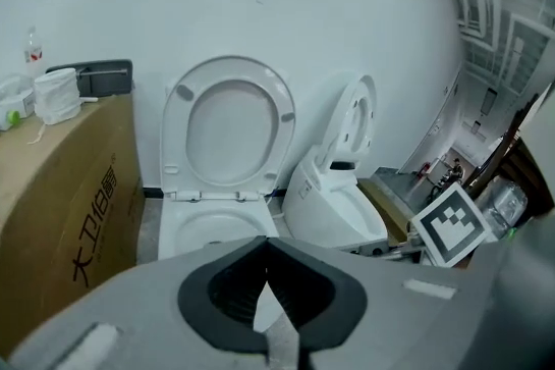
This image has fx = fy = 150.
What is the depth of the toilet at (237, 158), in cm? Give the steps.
True size ≈ 34.4 cm
Edge pixels: (160, 157), (283, 159)
Size in the image = √((283 − 160)² + (159 − 157)²) = 123 px
Distance from the camera = focal length × true size / size in the image = 150 × 34.4 / 123 = 42.0 cm
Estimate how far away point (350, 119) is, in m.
0.678
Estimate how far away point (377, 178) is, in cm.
162.7
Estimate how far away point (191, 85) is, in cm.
28.7
